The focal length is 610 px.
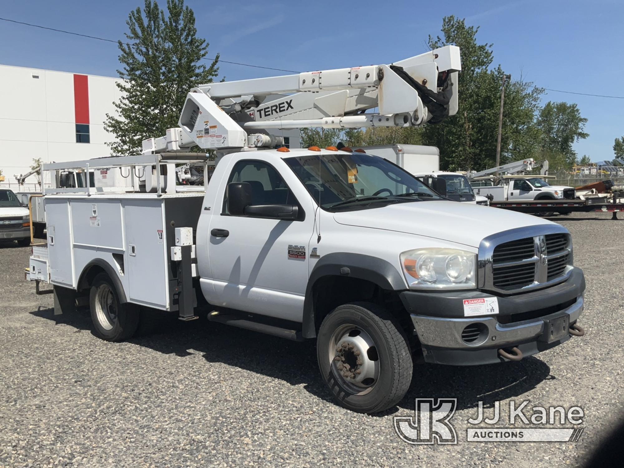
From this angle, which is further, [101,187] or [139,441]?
[101,187]

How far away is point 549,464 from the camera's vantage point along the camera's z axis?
12.6 feet

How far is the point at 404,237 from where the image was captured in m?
4.51

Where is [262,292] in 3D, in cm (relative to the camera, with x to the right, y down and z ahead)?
(-45, 53, 548)

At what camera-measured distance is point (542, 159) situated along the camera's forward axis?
72.1m

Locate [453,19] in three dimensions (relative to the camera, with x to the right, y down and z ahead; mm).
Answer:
(9252, -14047, 39594)

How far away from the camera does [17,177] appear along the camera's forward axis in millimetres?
42531

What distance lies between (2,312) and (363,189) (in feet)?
20.0

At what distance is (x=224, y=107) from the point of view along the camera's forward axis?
25.6 feet

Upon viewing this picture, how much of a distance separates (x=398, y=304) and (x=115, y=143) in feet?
68.1

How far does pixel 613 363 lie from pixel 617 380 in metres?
0.54

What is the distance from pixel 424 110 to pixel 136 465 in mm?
4424

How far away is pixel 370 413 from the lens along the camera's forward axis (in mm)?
4633

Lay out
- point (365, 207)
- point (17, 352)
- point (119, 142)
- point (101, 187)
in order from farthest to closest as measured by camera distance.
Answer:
point (119, 142)
point (101, 187)
point (17, 352)
point (365, 207)

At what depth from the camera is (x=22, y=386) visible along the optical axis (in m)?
5.50

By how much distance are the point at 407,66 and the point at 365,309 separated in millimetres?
3268

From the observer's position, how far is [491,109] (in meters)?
39.0

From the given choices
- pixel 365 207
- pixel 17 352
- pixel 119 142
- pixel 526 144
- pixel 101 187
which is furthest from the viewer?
pixel 526 144

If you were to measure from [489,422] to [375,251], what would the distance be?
1527 mm

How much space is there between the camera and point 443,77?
22.1 feet

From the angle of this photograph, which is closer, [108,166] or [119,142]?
[108,166]

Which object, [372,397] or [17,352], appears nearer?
[372,397]

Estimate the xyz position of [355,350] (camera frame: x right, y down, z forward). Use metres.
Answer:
(0.33, 0.90, 4.68)
